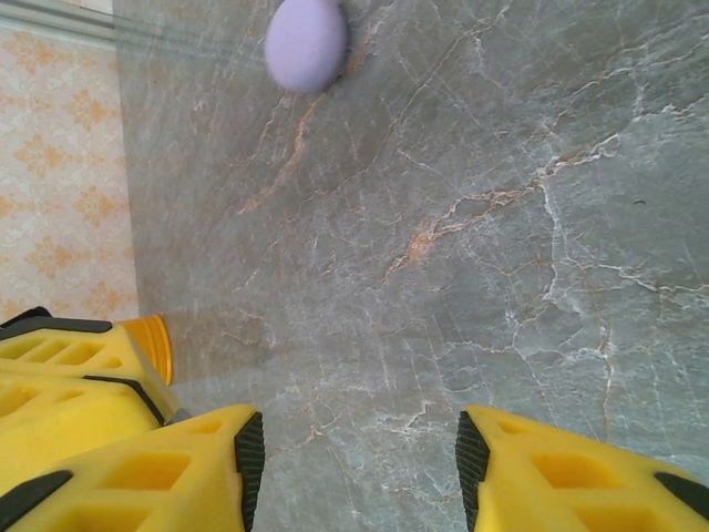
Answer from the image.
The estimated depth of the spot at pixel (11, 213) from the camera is 58 cm.
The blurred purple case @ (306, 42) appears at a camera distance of 21 cm.
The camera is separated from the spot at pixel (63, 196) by 62 cm.
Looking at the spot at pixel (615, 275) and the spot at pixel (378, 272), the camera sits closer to the spot at pixel (615, 275).
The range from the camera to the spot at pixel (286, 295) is 29 cm.
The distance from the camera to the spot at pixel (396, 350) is 21 cm.
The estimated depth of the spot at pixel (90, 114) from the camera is 64 cm.
